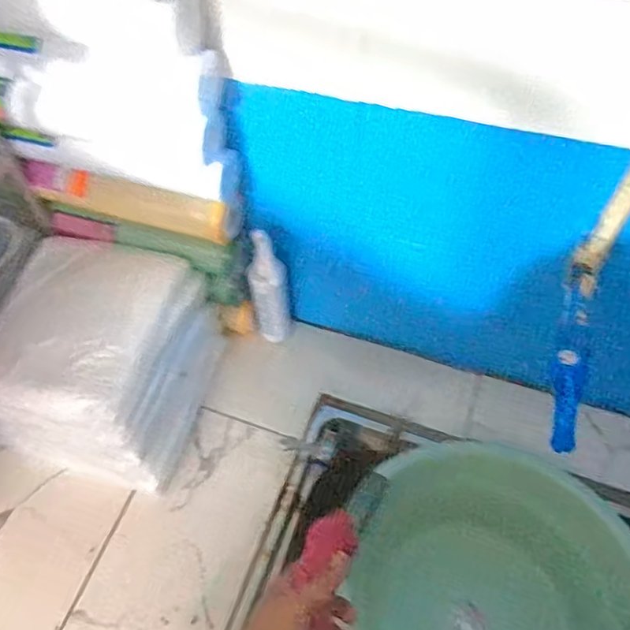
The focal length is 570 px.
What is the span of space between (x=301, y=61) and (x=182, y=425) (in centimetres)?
49.5

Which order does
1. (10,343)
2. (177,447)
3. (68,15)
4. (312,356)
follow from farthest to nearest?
(312,356)
(177,447)
(10,343)
(68,15)

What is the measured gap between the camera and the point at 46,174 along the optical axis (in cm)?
74.7

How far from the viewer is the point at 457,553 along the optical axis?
71.9 centimetres

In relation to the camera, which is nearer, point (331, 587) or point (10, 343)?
point (331, 587)

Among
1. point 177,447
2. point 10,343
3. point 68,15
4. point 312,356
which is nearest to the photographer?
point 68,15

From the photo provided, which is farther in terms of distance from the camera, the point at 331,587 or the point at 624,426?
the point at 624,426

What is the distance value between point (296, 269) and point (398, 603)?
0.445 metres

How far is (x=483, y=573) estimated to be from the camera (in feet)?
2.306

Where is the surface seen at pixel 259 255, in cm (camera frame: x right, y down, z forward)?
(-7.5, -7.9, 74.8)

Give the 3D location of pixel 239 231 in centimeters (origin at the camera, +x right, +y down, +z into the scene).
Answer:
(-10.0, -11.0, 74.0)

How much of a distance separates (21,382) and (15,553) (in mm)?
245

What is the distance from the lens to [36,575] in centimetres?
71.8

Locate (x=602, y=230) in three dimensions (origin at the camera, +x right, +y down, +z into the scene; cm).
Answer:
(27.5, -8.1, 56.3)

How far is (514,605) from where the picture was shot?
0.678 metres

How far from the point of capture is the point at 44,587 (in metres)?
0.709

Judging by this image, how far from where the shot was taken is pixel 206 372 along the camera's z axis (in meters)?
0.829

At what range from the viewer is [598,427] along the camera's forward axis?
0.857 meters

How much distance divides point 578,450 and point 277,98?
66.9 centimetres

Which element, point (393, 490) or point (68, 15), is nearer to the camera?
point (68, 15)

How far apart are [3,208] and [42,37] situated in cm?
25.3

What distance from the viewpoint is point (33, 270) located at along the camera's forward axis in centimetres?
76.4

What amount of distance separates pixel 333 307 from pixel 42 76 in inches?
18.71
